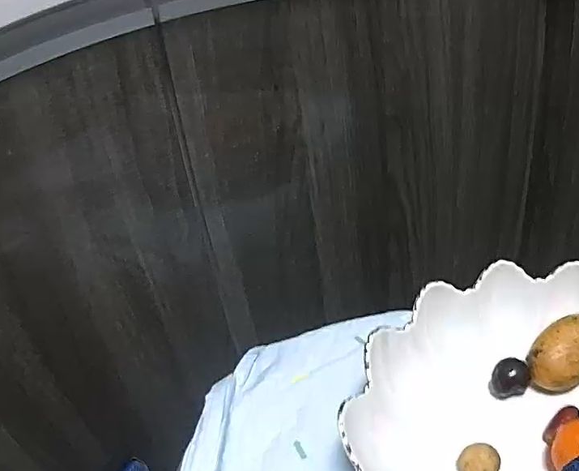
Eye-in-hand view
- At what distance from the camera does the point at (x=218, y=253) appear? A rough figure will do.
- around 45cm
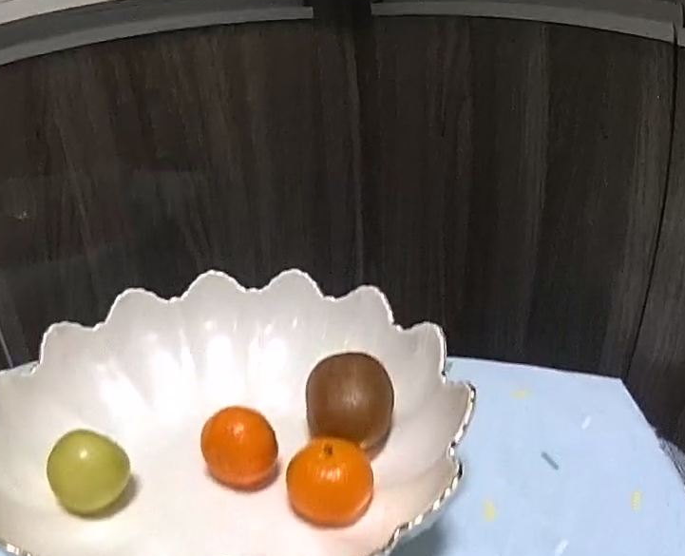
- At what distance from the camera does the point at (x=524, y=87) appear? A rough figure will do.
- around 48cm
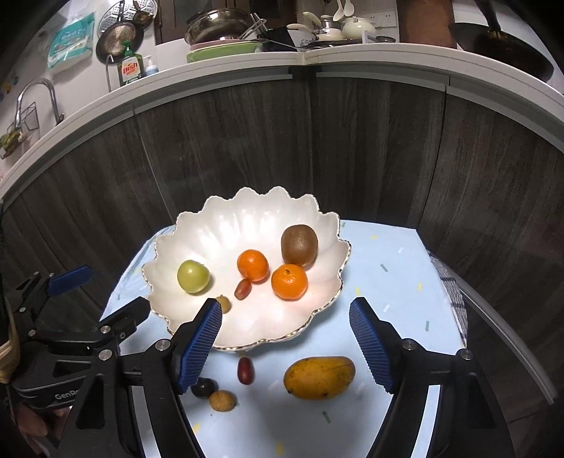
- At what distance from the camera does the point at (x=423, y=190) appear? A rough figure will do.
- around 34cm
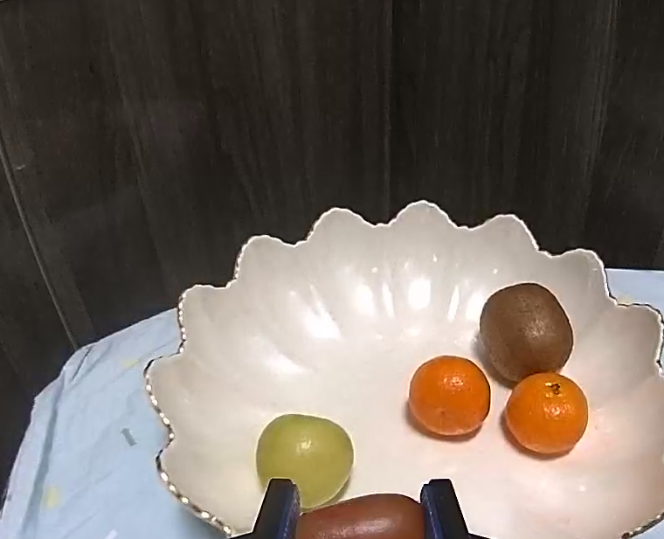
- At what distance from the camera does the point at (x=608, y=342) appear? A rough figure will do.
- around 30cm
